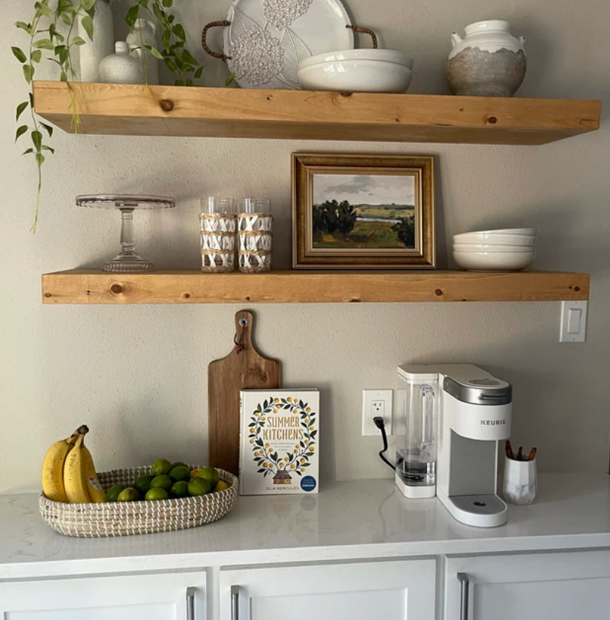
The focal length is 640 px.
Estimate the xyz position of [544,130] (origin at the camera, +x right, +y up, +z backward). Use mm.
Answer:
(565, 423, -1510)

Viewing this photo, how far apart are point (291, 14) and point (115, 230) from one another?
708 mm

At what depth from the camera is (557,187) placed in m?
1.77

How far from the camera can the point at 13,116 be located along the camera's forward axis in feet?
5.17

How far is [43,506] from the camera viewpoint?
1.42 meters

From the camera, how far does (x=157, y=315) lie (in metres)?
1.67

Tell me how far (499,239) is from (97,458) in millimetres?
1167

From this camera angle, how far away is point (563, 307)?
1.81 metres

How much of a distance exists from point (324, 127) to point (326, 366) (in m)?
0.63

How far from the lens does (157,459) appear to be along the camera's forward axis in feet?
5.46

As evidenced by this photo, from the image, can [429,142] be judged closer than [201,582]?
No

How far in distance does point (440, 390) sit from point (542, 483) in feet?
1.41

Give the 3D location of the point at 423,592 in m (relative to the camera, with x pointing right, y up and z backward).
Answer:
(0.26, -0.63, -1.42)

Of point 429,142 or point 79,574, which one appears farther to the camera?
point 429,142

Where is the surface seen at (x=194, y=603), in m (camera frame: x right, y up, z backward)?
(-0.23, -0.62, -1.36)

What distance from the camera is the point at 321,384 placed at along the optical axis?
5.71ft

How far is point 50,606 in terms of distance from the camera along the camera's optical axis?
4.38 feet

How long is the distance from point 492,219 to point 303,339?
61 cm

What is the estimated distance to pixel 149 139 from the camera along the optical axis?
162 centimetres

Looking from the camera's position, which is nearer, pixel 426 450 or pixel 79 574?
pixel 79 574

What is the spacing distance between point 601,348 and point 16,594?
1611mm
